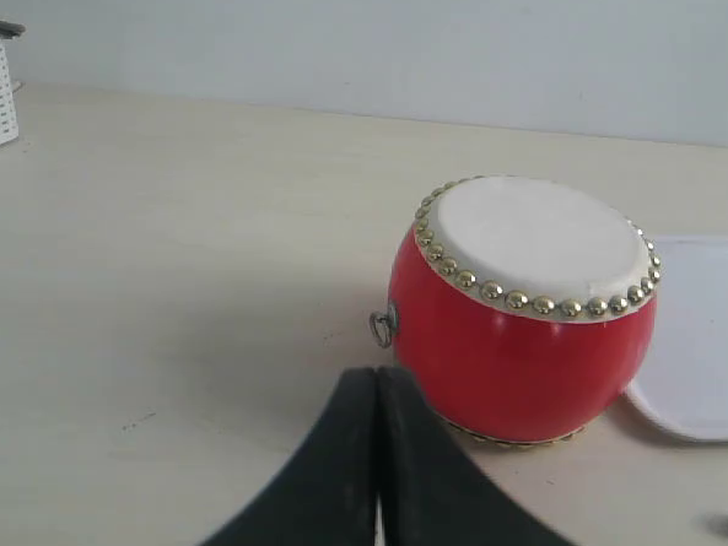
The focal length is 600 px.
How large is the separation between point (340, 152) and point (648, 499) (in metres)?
0.400

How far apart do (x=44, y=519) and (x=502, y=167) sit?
0.476 m

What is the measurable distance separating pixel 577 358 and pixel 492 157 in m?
0.375

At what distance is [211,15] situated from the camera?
60.7 cm

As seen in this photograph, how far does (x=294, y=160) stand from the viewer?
1.871 ft

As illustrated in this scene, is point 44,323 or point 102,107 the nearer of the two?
point 44,323

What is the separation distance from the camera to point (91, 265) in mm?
420

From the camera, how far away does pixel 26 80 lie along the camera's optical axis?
65.8 centimetres

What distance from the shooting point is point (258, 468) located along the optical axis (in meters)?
0.307

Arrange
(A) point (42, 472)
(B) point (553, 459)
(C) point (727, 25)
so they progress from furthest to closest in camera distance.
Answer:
(C) point (727, 25) > (B) point (553, 459) > (A) point (42, 472)

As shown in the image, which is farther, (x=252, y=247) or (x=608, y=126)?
(x=608, y=126)

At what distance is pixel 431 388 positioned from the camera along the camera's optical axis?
0.312 m

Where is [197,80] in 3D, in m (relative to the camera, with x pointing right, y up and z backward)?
(-0.180, 0.209, -0.651)

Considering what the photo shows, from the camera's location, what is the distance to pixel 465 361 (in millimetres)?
287

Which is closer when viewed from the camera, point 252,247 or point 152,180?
point 252,247

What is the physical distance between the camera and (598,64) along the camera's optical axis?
0.627 m

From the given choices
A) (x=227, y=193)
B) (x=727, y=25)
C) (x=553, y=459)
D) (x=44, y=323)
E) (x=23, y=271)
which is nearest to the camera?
(x=553, y=459)

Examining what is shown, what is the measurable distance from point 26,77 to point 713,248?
698 mm

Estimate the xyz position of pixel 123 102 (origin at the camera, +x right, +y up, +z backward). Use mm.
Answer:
(-255, 181, -642)

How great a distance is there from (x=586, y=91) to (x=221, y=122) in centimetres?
38.9

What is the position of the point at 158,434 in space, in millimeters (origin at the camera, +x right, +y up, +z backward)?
(-105, -83, -317)

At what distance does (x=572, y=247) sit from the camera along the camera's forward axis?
0.955 feet

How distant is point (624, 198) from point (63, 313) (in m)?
0.478
